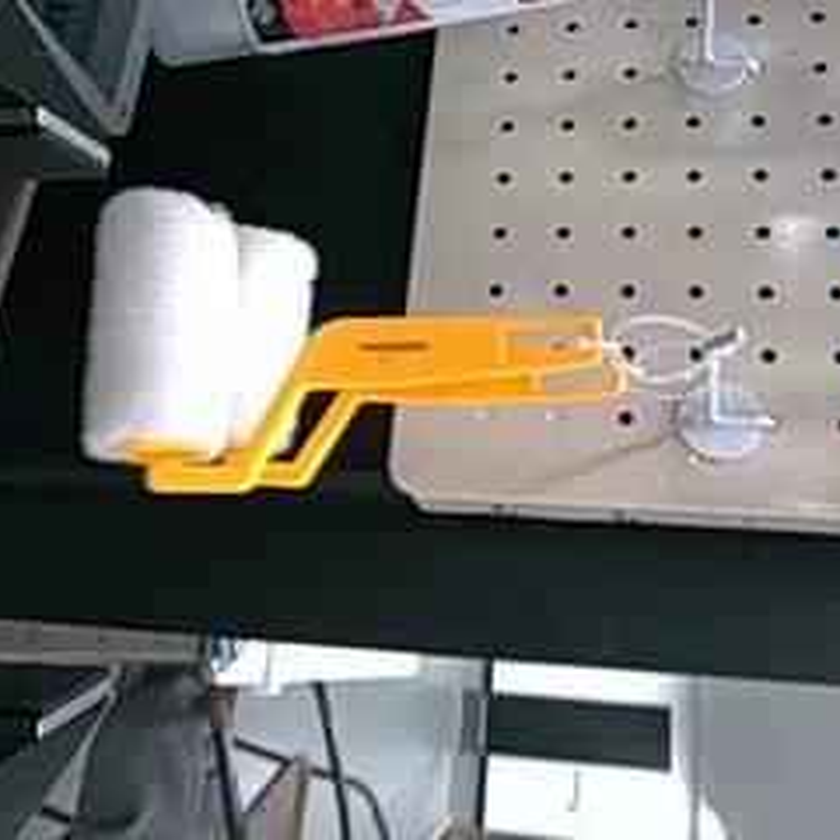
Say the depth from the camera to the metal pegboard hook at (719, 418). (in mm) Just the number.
298

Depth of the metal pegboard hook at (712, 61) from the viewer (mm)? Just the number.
355

